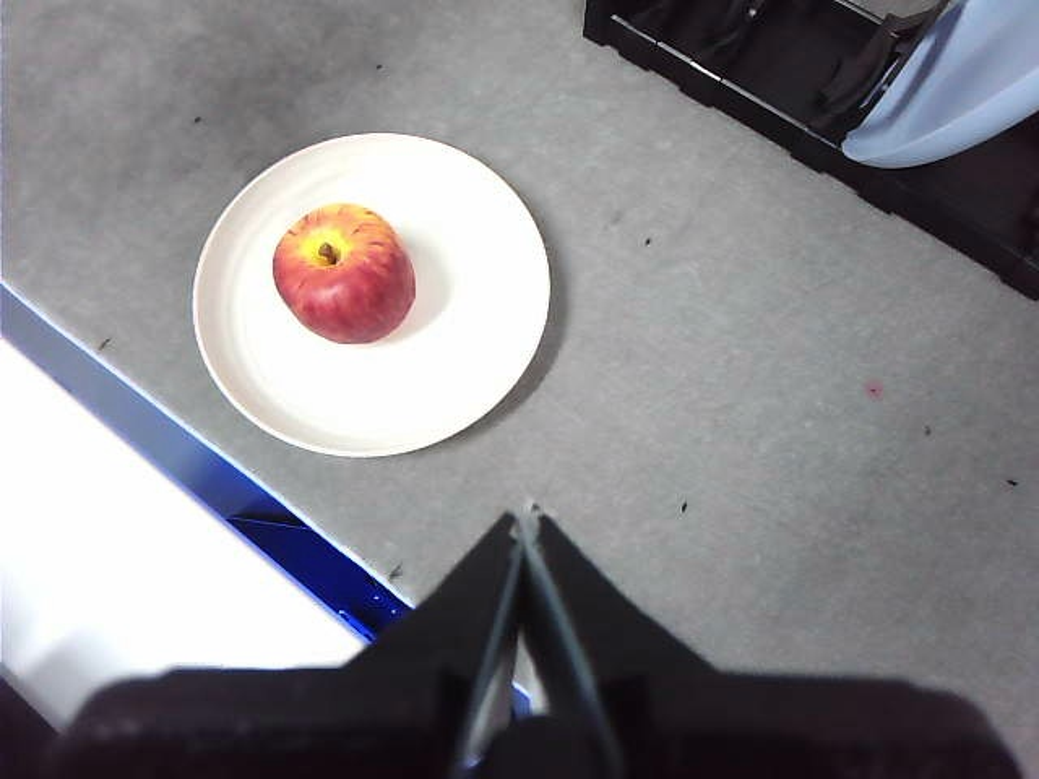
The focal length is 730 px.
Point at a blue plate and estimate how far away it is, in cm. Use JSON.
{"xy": [958, 90], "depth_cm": 36.1}
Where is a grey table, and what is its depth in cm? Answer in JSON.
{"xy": [732, 408], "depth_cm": 42.7}
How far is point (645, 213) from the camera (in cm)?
46.3
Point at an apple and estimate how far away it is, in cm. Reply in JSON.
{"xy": [341, 273], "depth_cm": 37.0}
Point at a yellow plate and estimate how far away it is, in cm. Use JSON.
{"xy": [463, 348], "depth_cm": 43.0}
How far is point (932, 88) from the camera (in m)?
0.390
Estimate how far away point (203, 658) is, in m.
0.380
